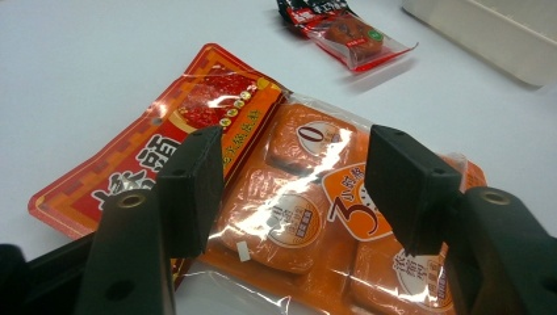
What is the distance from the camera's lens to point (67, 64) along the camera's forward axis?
241 mm

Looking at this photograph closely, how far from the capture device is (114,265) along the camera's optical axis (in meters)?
0.054

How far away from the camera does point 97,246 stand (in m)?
0.058

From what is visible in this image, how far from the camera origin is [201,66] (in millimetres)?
243

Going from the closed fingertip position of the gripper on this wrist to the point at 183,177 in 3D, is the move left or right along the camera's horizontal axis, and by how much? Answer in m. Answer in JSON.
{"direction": "left", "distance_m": 0.029}

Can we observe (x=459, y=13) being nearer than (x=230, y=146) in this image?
No

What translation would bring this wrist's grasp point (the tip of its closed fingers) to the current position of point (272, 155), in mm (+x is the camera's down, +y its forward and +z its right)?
(3, 86, -9)

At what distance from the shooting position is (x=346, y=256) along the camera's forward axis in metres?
0.156

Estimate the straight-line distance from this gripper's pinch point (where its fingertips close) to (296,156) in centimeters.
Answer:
8.7

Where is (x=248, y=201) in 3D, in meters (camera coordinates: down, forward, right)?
(0.026, 0.170, -0.018)

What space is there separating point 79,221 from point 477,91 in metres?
0.383

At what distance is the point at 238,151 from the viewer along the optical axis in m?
0.196

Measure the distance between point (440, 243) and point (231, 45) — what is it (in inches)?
10.81

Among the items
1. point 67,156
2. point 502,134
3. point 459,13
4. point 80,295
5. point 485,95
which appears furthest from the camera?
point 459,13

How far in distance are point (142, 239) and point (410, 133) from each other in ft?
0.816

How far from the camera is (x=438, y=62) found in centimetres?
34.1

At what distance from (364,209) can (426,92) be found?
19.1 centimetres

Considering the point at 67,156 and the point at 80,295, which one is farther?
the point at 67,156

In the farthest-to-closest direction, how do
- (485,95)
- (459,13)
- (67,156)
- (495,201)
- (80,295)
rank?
1. (459,13)
2. (485,95)
3. (67,156)
4. (495,201)
5. (80,295)

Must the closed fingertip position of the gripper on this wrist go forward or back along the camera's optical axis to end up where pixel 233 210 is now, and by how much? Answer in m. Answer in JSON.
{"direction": "forward", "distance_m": 0.058}

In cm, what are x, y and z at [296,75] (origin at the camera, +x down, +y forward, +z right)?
(-8.1, 28.1, 1.7)

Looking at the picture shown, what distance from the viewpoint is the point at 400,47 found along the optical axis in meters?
0.319

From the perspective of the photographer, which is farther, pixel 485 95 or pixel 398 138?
pixel 485 95

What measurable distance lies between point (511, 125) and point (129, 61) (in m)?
0.377

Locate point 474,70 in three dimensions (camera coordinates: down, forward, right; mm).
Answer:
(-106, 343, 238)

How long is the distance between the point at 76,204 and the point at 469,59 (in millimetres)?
432

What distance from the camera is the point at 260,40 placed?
31.1cm
